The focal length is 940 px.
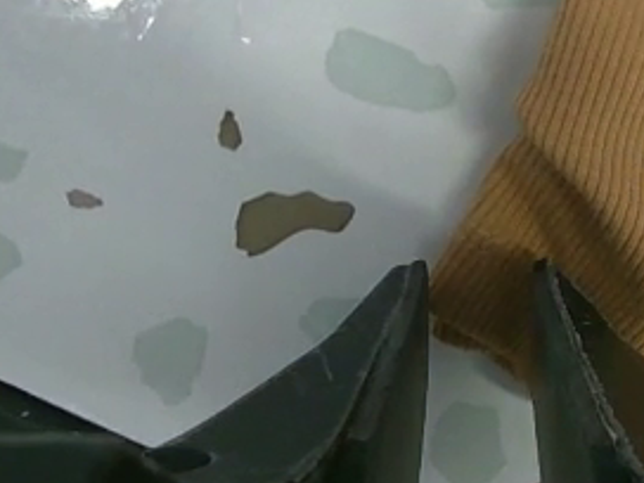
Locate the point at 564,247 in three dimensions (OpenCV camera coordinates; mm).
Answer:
(41, 1, 154)

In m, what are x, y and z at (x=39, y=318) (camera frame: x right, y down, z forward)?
(-0.045, 0.012, 0.162)

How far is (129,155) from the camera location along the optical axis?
151mm

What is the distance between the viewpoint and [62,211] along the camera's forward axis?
155 millimetres

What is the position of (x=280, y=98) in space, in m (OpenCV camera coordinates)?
(-0.006, -0.022, 0.148)

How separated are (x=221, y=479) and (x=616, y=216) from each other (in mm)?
97

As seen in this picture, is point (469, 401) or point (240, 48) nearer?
point (240, 48)

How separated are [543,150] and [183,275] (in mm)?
62

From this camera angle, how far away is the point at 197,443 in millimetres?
82

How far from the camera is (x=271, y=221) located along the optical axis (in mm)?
155

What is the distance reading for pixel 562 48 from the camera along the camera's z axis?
0.459ft

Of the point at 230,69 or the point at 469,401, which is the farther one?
the point at 469,401

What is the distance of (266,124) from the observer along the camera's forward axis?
0.149 meters

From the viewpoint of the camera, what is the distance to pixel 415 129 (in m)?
0.149

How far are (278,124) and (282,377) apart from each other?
0.194 ft

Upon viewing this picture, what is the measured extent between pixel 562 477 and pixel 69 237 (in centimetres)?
8.8

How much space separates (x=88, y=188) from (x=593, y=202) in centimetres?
8.0

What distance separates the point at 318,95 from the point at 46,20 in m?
0.041

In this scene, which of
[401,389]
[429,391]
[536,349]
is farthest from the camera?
[429,391]

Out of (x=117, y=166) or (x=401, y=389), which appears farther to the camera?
(x=117, y=166)

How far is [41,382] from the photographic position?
6.53 inches

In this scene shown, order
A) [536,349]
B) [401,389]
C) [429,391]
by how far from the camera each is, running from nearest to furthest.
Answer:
[401,389] → [536,349] → [429,391]

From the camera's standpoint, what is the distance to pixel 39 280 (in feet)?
0.523
